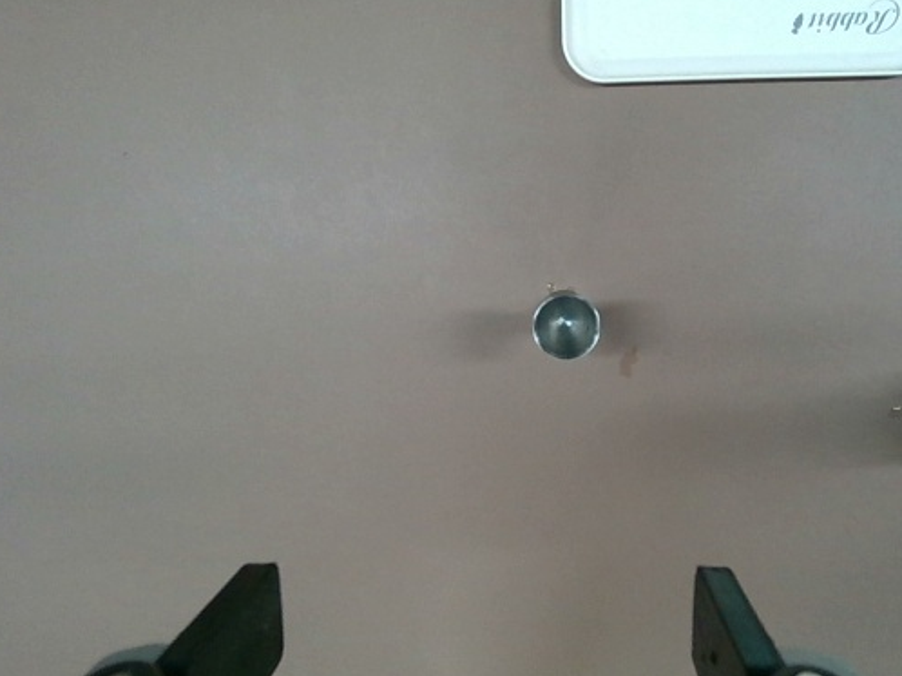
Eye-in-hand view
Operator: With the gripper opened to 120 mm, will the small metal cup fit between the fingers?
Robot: yes
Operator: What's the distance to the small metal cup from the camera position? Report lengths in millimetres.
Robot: 552
